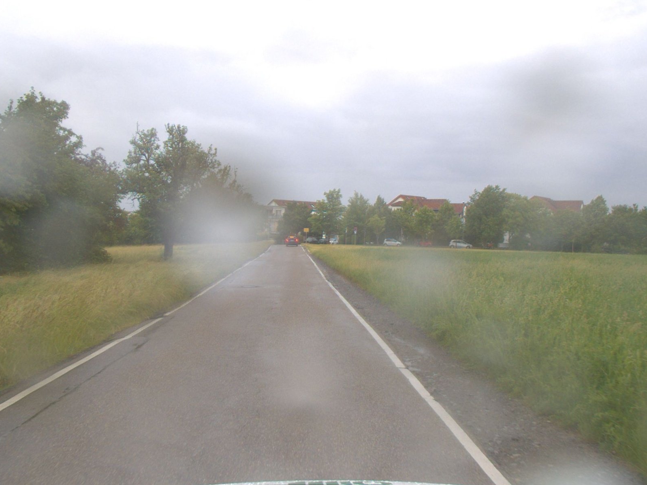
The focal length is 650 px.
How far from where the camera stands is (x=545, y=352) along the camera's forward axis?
7.34 meters

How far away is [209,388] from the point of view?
698 centimetres

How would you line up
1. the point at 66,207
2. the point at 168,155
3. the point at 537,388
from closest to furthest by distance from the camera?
1. the point at 537,388
2. the point at 66,207
3. the point at 168,155

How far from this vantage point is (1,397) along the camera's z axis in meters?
6.82

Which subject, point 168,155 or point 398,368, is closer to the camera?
point 398,368

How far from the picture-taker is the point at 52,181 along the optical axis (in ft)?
90.0

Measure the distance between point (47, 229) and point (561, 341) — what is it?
1172 inches

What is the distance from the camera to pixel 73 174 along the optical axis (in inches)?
1099

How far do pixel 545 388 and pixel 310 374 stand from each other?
2.64 m

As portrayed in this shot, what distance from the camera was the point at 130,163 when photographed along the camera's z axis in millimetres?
42089

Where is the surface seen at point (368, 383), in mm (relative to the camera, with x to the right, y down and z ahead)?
(501, 1522, 7405)

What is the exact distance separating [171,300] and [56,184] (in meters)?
12.1

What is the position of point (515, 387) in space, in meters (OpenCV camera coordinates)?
(2.09, 1.51, 7.22)

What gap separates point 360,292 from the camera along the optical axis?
20080 millimetres

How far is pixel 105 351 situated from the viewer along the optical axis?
9478mm

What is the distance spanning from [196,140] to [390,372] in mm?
35128

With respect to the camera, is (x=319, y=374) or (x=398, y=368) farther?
(x=398, y=368)

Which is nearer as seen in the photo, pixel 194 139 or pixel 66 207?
pixel 66 207

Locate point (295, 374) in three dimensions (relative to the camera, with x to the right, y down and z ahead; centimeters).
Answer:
(-33, 149, 773)

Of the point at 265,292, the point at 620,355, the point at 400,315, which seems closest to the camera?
the point at 620,355

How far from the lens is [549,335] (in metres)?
8.06

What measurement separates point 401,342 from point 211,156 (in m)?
29.5

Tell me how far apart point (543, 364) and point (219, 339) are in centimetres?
519
